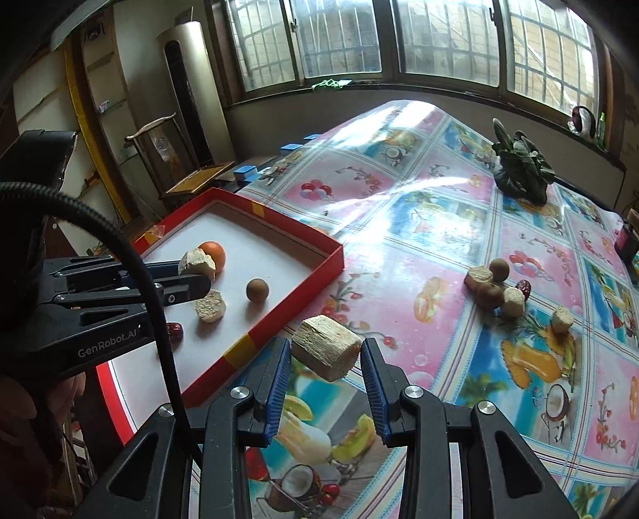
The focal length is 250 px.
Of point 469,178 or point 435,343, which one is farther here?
point 469,178

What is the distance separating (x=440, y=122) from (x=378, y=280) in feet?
1.45

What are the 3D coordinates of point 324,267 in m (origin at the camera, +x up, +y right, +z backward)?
(0.014, 0.003, -0.213)

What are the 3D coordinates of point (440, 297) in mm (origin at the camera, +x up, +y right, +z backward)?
(-12, 107, -203)

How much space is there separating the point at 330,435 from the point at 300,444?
0.02 m

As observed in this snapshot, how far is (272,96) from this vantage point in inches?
50.76

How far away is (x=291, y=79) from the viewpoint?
133.2cm

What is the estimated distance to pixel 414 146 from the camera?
0.37 meters

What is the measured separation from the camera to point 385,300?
211mm

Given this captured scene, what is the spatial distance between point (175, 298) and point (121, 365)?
0.15 metres

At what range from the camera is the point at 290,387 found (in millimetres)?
170

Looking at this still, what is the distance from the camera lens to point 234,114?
153.6cm

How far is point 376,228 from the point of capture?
280 millimetres

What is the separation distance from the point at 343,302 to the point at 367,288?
26 mm

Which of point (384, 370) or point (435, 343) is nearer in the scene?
point (384, 370)

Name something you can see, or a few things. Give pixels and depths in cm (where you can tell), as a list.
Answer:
- tray (296, 304): 20.3 cm
- fruit-print tablecloth (419, 224): 27.4 cm
- date (524, 289): 17.0 cm
- dark leafy vegetable (519, 168)

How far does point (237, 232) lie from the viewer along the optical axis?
0.30 meters

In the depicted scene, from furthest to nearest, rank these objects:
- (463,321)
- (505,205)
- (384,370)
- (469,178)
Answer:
(469,178) → (505,205) → (463,321) → (384,370)
